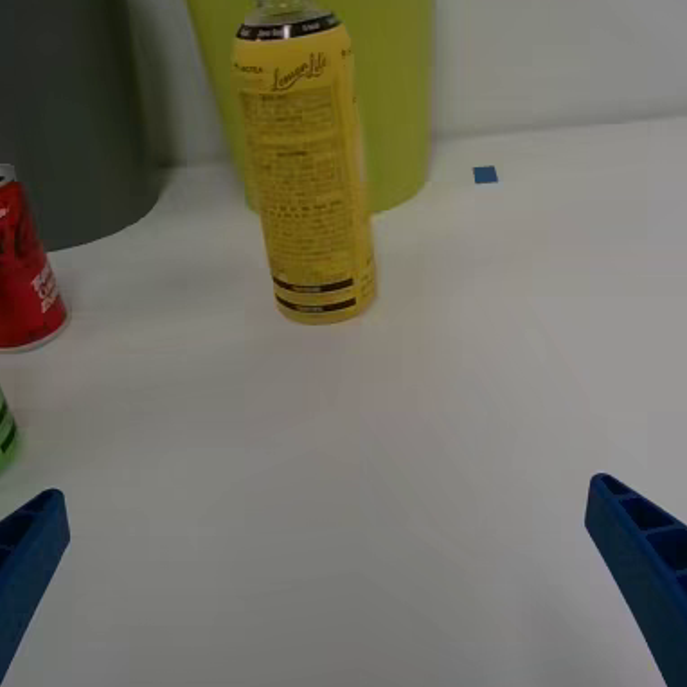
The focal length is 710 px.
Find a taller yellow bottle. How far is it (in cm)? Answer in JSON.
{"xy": [294, 74], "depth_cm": 34.2}
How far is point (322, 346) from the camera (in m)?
0.399
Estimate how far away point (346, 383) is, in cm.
36.5
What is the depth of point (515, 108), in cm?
66.6
